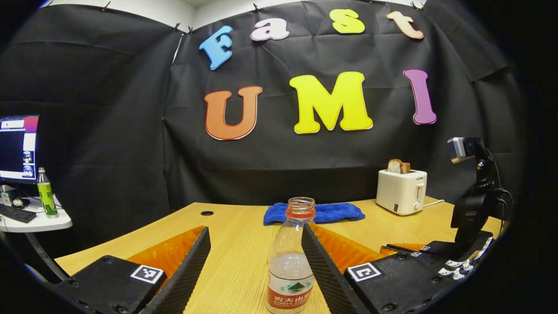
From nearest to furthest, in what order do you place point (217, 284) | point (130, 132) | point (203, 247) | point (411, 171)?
1. point (203, 247)
2. point (217, 284)
3. point (411, 171)
4. point (130, 132)

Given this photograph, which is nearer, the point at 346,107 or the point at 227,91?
the point at 346,107

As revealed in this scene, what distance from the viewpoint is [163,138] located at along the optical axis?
85.5 cm

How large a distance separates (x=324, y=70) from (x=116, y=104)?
1.014m

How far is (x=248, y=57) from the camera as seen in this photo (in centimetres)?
85.6

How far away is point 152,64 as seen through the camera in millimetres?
768

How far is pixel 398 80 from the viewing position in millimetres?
677

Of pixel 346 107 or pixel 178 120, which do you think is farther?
pixel 178 120

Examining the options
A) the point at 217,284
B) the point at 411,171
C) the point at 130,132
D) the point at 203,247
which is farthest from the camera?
the point at 130,132

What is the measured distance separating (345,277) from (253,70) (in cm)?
96.6

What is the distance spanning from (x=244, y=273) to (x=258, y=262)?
51 mm

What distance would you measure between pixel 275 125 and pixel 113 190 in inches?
32.31

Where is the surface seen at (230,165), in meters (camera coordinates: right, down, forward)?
(-0.214, 0.043, 0.795)

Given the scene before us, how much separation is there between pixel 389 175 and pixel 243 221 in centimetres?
53.7

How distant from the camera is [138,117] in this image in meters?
0.716

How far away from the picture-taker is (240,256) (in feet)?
1.153

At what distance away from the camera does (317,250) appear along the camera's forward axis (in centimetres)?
10.7

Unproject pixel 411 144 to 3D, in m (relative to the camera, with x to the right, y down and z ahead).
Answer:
(0.604, -0.058, 0.680)

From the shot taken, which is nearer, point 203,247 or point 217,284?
point 203,247

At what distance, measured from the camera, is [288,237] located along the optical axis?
0.168m

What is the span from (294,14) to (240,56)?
0.483 m

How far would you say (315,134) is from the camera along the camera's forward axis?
0.748 meters

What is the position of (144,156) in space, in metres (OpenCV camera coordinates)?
(-0.659, 0.000, 0.740)
